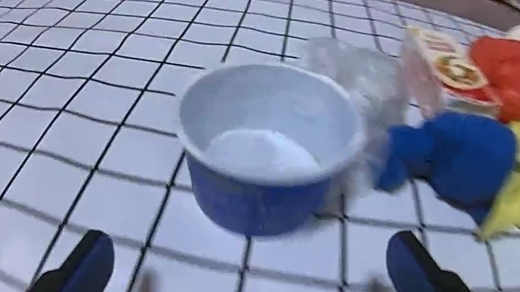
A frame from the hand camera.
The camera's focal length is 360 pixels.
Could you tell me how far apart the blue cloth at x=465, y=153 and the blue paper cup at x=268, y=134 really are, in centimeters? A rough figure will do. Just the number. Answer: 11
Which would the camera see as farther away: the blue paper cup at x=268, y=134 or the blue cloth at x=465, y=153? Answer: blue paper cup
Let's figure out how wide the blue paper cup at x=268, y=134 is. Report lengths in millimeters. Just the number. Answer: 71
